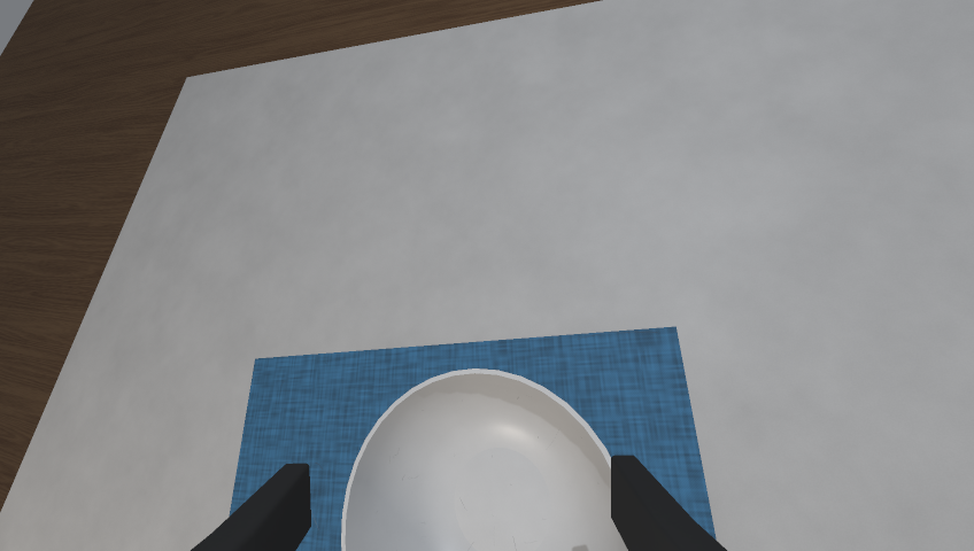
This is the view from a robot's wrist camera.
* **finger-to-bowl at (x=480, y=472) gap:** 18.5cm
* **in-plane offset from the tool axis to the spot at (x=358, y=320):** 10.8cm to the left, 1.1cm up
* **fingertip-to-spot at (x=275, y=444) distance:** 30.8cm
* **estimated depth of the spot at (x=581, y=328):** 29.3cm
* **left or right from the gripper to the spot at (x=581, y=328):** right
